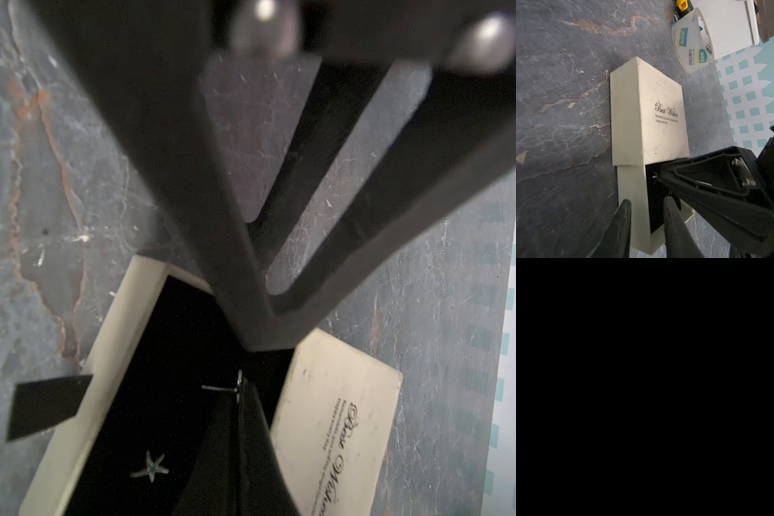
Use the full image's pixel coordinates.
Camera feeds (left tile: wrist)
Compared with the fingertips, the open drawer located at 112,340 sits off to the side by 0.037 m left.
